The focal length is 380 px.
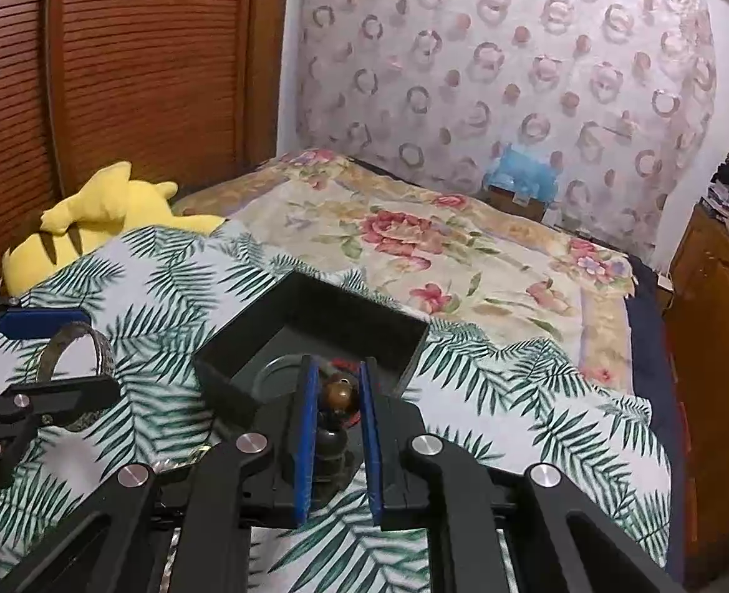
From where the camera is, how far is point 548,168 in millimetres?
1731

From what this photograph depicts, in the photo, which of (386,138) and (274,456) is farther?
(386,138)

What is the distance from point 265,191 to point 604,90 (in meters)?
1.660

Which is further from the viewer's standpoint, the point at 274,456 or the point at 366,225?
the point at 366,225

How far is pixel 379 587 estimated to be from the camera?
186 millimetres

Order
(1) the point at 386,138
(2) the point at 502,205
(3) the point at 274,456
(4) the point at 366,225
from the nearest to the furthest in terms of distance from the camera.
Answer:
(3) the point at 274,456, (4) the point at 366,225, (2) the point at 502,205, (1) the point at 386,138

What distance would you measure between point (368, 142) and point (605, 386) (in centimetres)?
183.3

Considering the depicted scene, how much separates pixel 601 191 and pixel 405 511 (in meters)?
2.071

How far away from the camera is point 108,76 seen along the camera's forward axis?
702mm

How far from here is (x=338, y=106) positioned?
2051 millimetres

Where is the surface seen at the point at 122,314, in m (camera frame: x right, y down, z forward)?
(-0.242, 0.022, 0.331)

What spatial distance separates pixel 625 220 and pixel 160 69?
2.117 meters

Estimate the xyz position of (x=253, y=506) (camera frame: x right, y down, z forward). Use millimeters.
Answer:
(-22, 43, 68)

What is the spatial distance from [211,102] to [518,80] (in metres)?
1.451

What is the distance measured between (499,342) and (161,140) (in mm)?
1077

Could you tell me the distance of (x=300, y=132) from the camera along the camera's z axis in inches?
88.64

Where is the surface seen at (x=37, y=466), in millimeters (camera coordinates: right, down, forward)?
(-243, 135, 190)

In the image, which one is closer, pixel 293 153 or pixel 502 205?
pixel 293 153

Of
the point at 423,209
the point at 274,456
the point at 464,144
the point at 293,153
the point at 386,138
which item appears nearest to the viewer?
the point at 274,456

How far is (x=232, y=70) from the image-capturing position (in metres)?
1.101

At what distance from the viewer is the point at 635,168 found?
4.905 ft

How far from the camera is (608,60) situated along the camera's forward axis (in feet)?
4.309

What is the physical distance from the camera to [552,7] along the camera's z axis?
129.7cm
